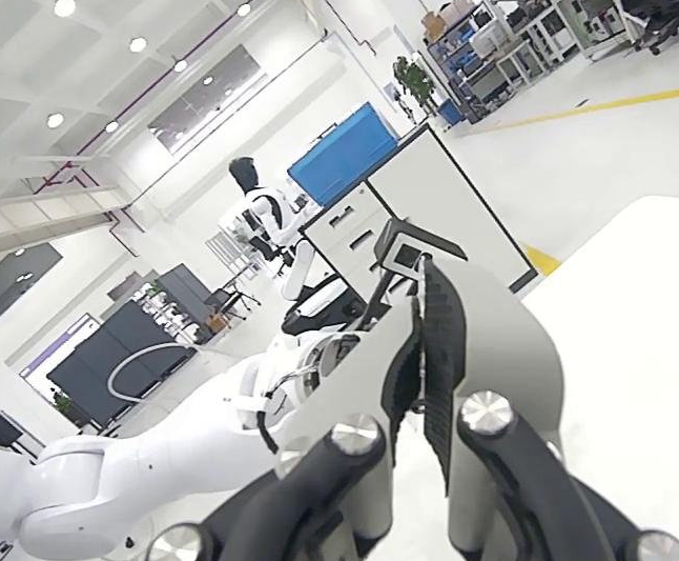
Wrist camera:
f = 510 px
**How far into the scene is the spot at x=467, y=298, counting from the camera (centimeters)?**
10.1

**How far into the scene is the spot at x=678, y=398, counting from the camera (centimeters)?**
36.5

**How far into the scene is the spot at x=597, y=215, counting from the camera (centimeters)?**
242.5

**How far into the scene is the spot at x=603, y=441, counting from the camera (centimeters)?**
39.3

